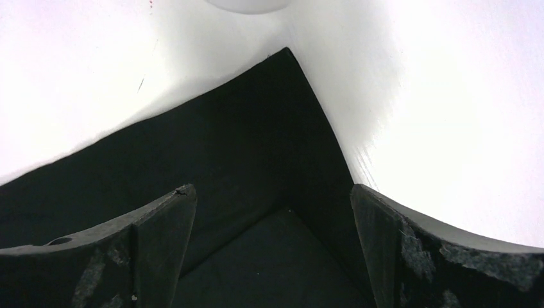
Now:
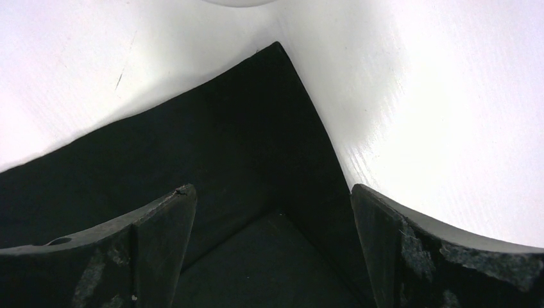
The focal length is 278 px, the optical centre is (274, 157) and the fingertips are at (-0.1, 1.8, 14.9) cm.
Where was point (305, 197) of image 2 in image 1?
[313, 195]
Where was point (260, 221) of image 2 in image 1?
[270, 218]
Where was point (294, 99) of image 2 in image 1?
[302, 101]
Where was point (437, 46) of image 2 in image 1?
[438, 49]
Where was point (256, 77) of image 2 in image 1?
[267, 80]
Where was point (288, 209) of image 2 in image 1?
[296, 206]
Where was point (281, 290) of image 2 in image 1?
[290, 287]
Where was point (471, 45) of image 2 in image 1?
[473, 48]
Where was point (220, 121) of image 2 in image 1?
[233, 122]
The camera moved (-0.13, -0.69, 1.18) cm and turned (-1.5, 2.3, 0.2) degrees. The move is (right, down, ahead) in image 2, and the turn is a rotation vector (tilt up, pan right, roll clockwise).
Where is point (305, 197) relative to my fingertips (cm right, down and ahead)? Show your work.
Match in image 1: (313, 195)
Lens distortion: small
Without the rotation = (313, 195) rotated by (1.5, -2.3, -0.2) degrees = (302, 187)
Shift in y = 187 - 197 = -10 px
Pixels from centre = 187 - 157 = 30 px
Depth = (focal length * move down - pixels from centre * move ahead) / shift = (278 * (-0.69) - 30 * 1.18) / (-10) = (-191.82 - 35.4) / (-10) = -227.22 / (-10) = 22.7 cm
Right of the camera = (x - centre x) * depth / focal length = (305 - 274) * 22.7 / 278 = 2.5 cm
Down from the camera = (y - centre y) * depth / focal length = (197 - 157) * 22.7 / 278 = 3.3 cm
From the fingertips = (right, down, depth) - fingertips = (2.5, 3.3, 22.7) - (-0.1, 1.8, 14.9) = (2.6, 1.5, 7.8) cm
Between the fingers? no
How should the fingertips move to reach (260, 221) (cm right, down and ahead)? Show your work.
Match in image 1: (270, 218)
Lens distortion: small, but the parallax is too slight for a reliable depth
Depth ≈ 23.6 cm
Right of the camera = (x - centre x) * depth / focal length = (260 - 274) * 23.6 / 278 = -1.2 cm
Down from the camera = (y - centre y) * depth / focal length = (221 - 157) * 23.6 / 278 = 5.4 cm
From the fingertips = (right, down, depth) - fingertips = (-1.2, 5.4, 23.6) - (-0.1, 1.8, 14.9) = (-1.1, 3.6, 8.7) cm
Between the fingers? no
